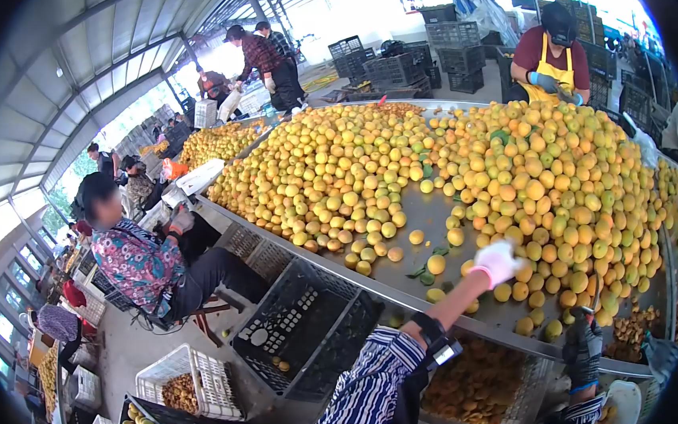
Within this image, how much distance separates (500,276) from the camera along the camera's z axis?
347 mm

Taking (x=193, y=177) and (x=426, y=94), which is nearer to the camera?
(x=193, y=177)

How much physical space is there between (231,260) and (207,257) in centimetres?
9.6

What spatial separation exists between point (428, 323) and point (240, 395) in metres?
1.018

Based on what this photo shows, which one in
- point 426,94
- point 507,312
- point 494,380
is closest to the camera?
point 507,312

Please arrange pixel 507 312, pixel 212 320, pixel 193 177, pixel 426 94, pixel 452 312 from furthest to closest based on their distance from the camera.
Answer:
pixel 426 94 → pixel 193 177 → pixel 212 320 → pixel 507 312 → pixel 452 312

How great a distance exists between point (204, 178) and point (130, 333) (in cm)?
143.5

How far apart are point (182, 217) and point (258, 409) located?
2.988ft

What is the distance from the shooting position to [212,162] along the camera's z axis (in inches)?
63.04

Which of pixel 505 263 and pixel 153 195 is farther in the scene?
pixel 153 195

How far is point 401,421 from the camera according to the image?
1.033 ft

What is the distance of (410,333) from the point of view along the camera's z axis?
1.071 feet

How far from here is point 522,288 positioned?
1.358 feet

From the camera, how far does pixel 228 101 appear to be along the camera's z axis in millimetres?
2236

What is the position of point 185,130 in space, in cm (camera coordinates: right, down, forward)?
(-240.7, -129.6, 315.1)

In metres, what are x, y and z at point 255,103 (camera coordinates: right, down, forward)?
(-1.275, -1.673, 3.347)

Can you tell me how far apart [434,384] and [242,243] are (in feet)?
4.062

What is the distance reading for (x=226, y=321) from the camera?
1191 mm

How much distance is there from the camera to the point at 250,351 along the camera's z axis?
0.780 metres

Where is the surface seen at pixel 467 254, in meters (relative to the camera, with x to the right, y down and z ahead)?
(0.348, 0.114, 0.589)

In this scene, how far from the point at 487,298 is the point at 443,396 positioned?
0.395 meters

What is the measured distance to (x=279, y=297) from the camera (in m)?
0.903

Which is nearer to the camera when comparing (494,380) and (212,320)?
(494,380)
